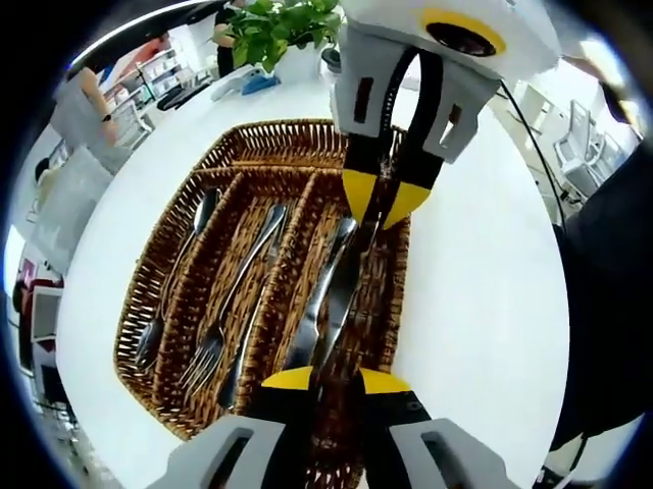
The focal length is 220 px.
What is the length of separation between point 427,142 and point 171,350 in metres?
0.243

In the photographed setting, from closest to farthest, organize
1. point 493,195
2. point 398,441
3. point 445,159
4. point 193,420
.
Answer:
point 398,441, point 445,159, point 193,420, point 493,195

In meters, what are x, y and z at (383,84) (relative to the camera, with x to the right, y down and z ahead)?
(0.021, -0.086, 0.074)

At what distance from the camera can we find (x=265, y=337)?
0.140 m

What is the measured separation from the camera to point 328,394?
14.3cm

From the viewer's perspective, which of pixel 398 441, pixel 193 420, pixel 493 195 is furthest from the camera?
pixel 493 195

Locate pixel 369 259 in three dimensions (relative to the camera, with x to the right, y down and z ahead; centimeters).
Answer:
(2.7, -0.4, 18.4)

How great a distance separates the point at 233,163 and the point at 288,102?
240 mm

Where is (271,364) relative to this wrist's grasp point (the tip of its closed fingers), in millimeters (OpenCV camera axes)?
(-49, 28, 26)

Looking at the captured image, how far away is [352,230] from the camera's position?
0.198 meters

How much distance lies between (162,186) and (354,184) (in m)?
0.393

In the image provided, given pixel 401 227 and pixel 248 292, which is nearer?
pixel 401 227

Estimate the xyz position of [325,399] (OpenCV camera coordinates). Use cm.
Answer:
(-0.9, 10.5, 14.2)

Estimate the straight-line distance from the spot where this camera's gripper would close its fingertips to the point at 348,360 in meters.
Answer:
0.039

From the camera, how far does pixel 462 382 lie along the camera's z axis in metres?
0.143

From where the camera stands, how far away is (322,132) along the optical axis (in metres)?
0.234

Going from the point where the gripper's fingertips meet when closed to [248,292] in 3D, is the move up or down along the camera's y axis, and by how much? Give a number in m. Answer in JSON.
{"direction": "up", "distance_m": 0.024}

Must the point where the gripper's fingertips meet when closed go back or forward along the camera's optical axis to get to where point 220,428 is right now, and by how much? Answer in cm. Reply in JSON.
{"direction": "back", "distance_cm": 7.8}

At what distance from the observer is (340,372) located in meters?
0.151

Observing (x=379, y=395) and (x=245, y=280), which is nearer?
(x=379, y=395)

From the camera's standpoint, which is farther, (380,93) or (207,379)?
(207,379)

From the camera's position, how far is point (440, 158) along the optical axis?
10.6cm

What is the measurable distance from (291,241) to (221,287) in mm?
90

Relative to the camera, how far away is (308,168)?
0.594ft

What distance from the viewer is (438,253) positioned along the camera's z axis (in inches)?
7.66

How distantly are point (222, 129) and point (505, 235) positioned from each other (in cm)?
53.4

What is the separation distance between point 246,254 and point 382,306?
0.445 ft
